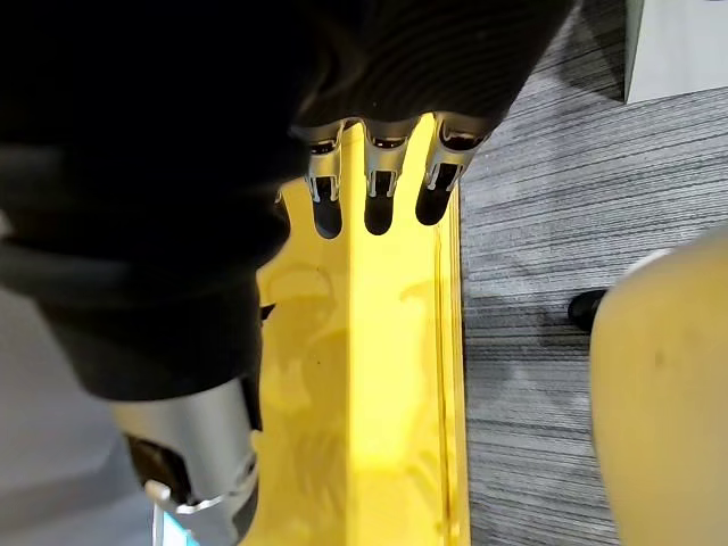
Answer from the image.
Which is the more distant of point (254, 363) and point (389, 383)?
point (389, 383)

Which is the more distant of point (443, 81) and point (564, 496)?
point (564, 496)

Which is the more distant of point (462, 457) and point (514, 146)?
point (514, 146)

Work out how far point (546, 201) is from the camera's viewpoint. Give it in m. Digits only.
0.527

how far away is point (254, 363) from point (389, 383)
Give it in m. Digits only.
0.389

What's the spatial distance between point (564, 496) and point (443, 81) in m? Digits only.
0.615

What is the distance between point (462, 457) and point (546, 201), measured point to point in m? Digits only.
0.395

